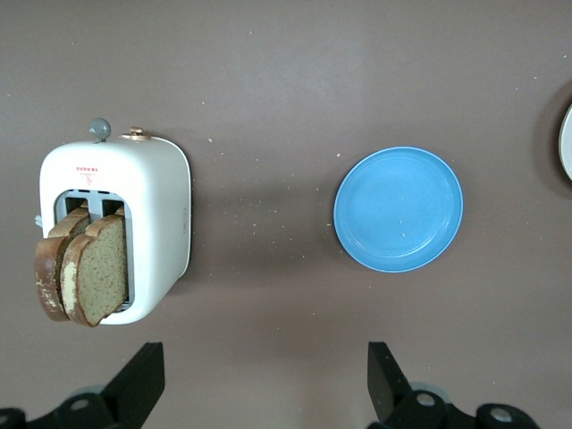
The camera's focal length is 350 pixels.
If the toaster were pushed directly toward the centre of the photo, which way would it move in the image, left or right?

Right.

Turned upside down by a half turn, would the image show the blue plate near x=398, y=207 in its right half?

No.

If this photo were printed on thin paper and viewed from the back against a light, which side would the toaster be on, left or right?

Right.

